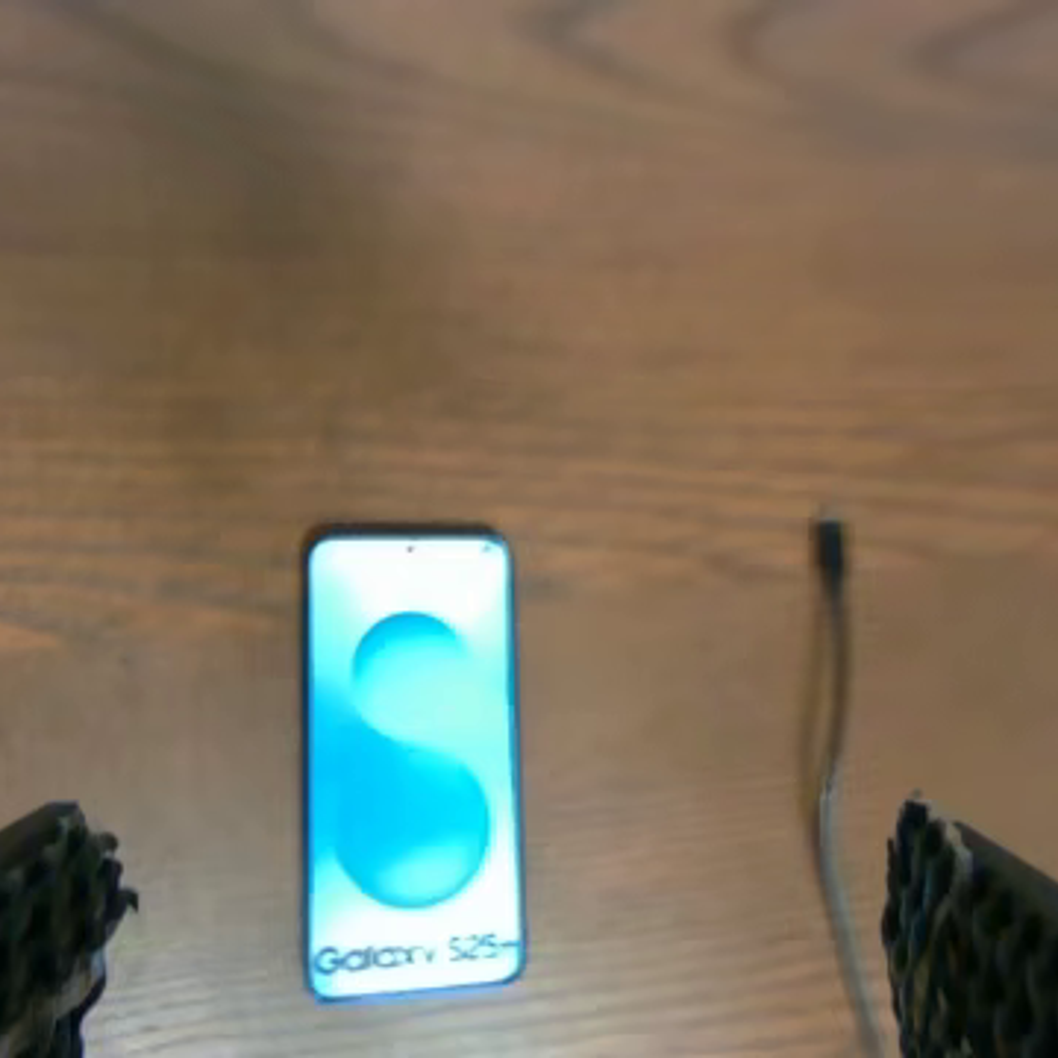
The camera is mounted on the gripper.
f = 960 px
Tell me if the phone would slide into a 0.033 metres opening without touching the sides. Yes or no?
No.
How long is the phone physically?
0.160 metres.
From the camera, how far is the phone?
0.334 metres.
